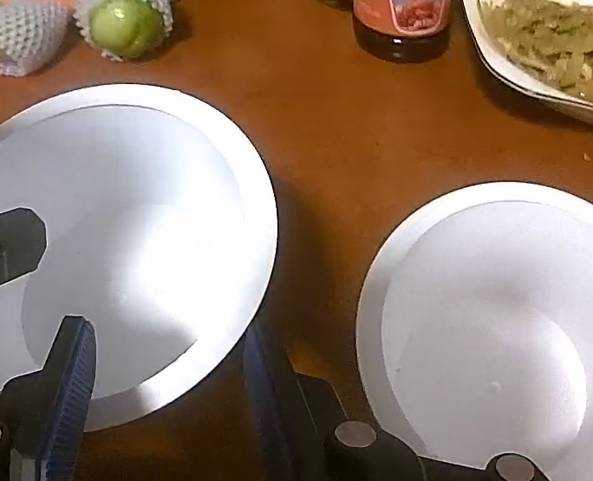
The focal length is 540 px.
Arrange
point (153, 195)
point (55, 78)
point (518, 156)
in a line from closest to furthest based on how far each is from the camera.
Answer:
point (153, 195) → point (518, 156) → point (55, 78)

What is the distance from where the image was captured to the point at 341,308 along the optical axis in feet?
0.70

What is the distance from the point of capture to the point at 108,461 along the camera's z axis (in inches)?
6.90

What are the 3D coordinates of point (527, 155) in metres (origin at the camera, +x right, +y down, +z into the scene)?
(0.122, -0.040, 0.258)

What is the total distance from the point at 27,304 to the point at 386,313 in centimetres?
11.6

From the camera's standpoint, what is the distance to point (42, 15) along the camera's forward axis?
0.31 meters

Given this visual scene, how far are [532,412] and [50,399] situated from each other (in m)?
0.16

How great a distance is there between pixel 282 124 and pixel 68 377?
21.1 centimetres

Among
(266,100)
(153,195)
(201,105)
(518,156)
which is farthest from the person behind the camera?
(266,100)

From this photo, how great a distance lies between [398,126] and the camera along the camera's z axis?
0.900ft

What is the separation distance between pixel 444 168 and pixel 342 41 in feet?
0.40

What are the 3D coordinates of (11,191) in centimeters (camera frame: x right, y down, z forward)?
(-9.4, -1.6, 15.9)

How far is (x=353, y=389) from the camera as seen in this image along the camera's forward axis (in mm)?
192

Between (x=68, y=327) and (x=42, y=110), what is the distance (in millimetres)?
86

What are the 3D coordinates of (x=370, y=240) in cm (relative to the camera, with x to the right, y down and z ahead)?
(3.2, 0.0, 23.2)

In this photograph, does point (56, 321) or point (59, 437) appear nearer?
point (59, 437)

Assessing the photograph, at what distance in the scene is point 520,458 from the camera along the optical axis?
7.8 cm

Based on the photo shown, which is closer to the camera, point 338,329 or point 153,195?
point 153,195

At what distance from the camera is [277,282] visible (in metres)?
0.22

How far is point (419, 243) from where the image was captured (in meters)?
0.17

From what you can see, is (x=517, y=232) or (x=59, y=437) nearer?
(x=59, y=437)

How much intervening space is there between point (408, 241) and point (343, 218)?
0.08 m

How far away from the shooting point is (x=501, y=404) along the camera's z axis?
177mm
